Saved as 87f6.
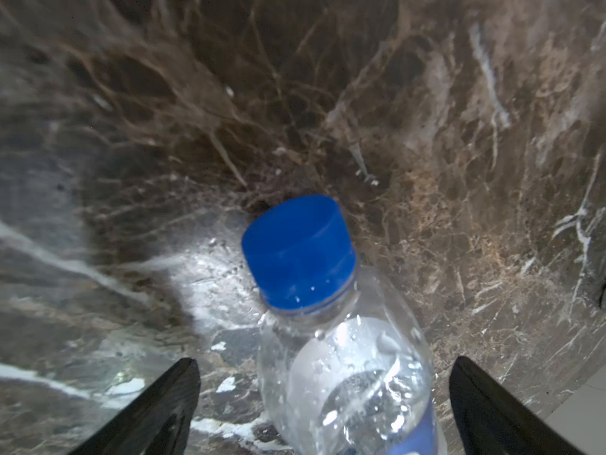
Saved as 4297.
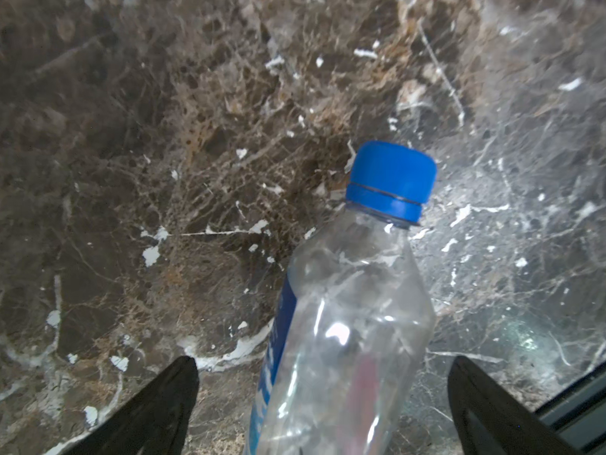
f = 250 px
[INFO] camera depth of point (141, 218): 13.1 cm
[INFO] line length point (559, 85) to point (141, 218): 20.8 cm
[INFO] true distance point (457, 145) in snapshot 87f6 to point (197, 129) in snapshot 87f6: 10.0 cm
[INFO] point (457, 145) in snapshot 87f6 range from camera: 10.4 cm
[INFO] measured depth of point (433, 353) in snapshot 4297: 14.1 cm
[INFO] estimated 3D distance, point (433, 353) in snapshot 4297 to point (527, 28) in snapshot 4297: 15.7 cm
